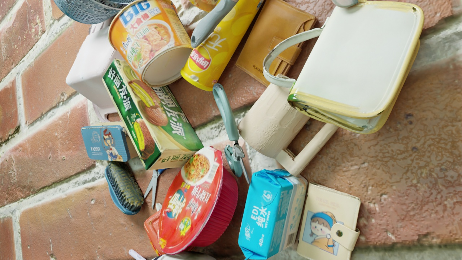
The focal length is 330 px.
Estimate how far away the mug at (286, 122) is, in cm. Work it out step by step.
Edges: (253, 105), (317, 154)
Physical size across the view: about 12.2 cm
Size in the image = sqrt((317 - 253)^2 + (154 - 105)^2) = 81 px
Distance = focal length * physical size / size in the image = 330 * 12.2 / 81 = 49.7 cm
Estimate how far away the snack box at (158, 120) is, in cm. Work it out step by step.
Edges: (115, 59), (180, 167)
Physical size across the view: about 25.5 cm
Size in the image = sqrt((180 - 115)^2 + (167 - 59)^2) = 126 px
Distance = focal length * physical size / size in the image = 330 * 25.5 / 126 = 66.8 cm
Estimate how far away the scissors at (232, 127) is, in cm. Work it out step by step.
Edges: (216, 83), (240, 176)
Physical size across the view: about 15.4 cm
Size in the image = sqrt((240 - 216)^2 + (176 - 83)^2) = 96 px
Distance = focal length * physical size / size in the image = 330 * 15.4 / 96 = 52.9 cm
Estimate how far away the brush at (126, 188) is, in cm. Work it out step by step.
Edges: (110, 161), (135, 214)
Physical size across the view: about 13.8 cm
Size in the image = sqrt((135 - 110)^2 + (214 - 161)^2) = 59 px
Distance = focal length * physical size / size in the image = 330 * 13.8 / 59 = 77.2 cm
